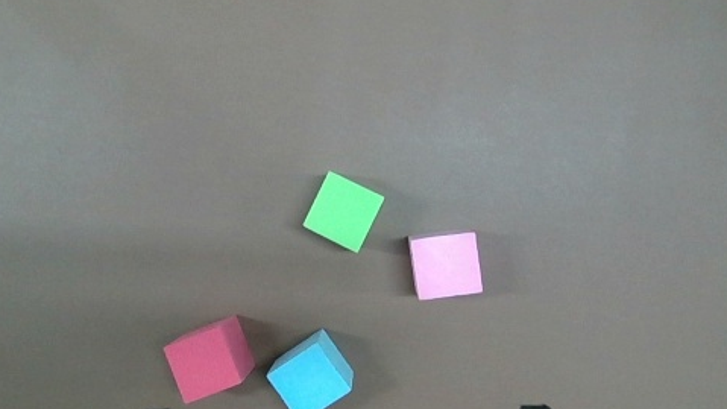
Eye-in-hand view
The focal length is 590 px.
From the camera's viewpoint, should the pink block at pixel 210,359 be moved left or right to close the sideways gap to the green block at pixel 345,207? right
If the green block at pixel 345,207 tows the pink block at pixel 210,359 behind it, which way is the pair heading in the image, right or left? right
Measuring distance in pixels from the image's bottom edge, which of the green block at pixel 345,207 or the pink block at pixel 210,359 is farther? the green block
Cropping away the upper part of the picture bit by bit, which of the green block at pixel 345,207 or the blue block at pixel 311,374 is the last to remain? the blue block
